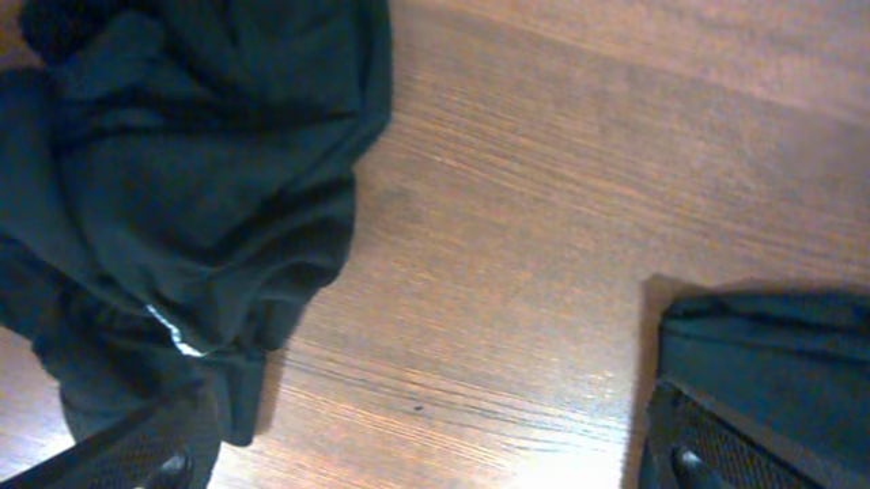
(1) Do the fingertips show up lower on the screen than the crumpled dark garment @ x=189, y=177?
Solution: Yes.
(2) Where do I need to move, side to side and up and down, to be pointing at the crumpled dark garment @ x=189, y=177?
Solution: Needs 5.1in to the left and 0.1in up to point at the crumpled dark garment @ x=189, y=177.
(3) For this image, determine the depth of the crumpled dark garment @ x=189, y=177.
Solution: 9.1in.
